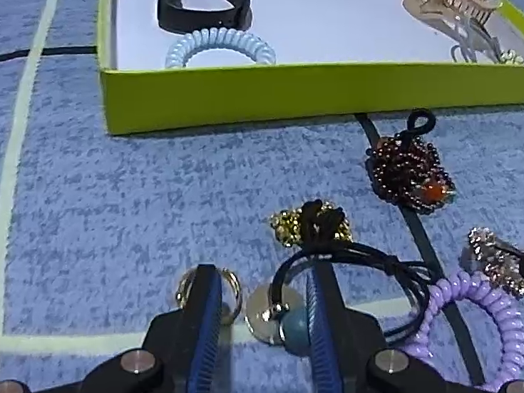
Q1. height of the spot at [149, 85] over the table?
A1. 2.6 centimeters

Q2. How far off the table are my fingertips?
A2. 1.6 centimeters

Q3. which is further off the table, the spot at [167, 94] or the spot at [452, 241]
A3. the spot at [167, 94]

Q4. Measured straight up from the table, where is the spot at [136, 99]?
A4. 2.0 centimeters

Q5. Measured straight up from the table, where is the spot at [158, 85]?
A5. 2.5 centimeters

